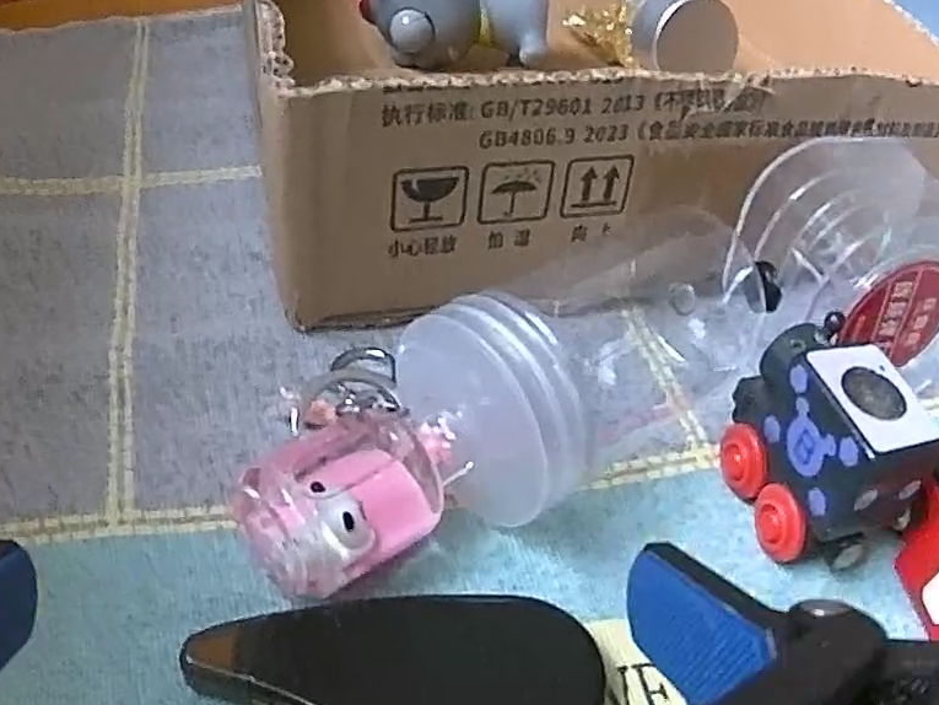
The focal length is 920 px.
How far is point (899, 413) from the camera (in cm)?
17.5
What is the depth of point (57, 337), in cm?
25.5
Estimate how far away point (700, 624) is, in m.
0.108
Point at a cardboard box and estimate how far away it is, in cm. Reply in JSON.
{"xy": [414, 193], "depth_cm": 23.0}
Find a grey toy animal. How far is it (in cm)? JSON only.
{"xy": [427, 4], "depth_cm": 31.7}
